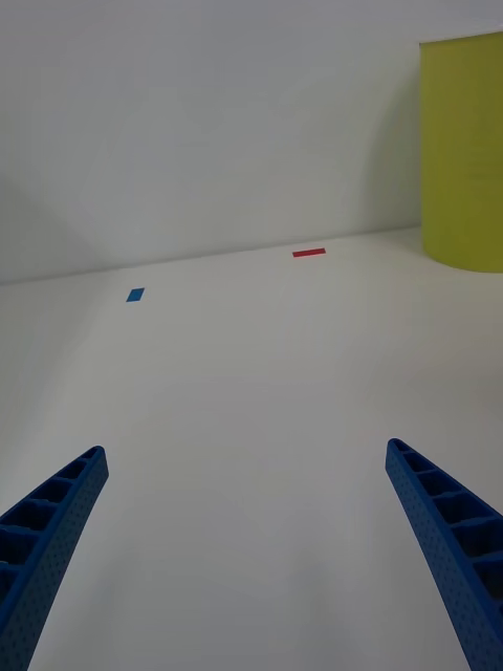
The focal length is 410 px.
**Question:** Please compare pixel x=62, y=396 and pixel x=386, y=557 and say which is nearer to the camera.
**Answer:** Pixel x=386, y=557.

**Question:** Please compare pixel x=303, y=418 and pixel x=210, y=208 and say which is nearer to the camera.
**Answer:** Pixel x=303, y=418.

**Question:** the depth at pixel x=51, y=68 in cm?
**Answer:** Approx. 49.7 cm.

